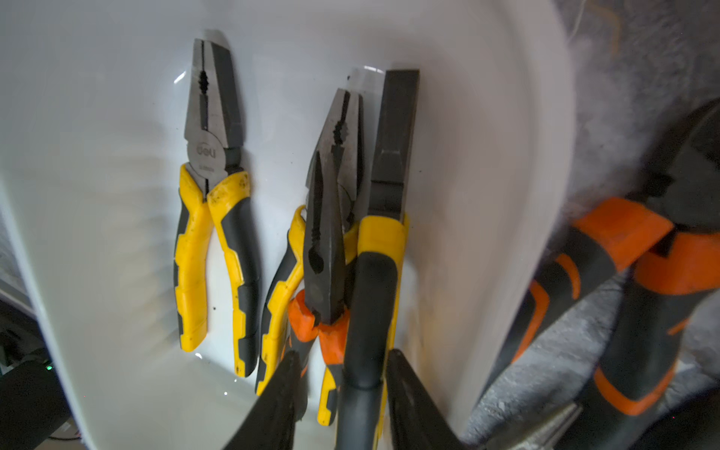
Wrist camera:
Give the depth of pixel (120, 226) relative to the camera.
The camera is 124mm from pixel (120, 226).

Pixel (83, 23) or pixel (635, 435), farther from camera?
The farther one is pixel (635, 435).

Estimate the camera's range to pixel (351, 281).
Roughly 107mm.

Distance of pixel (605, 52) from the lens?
88mm, roughly.

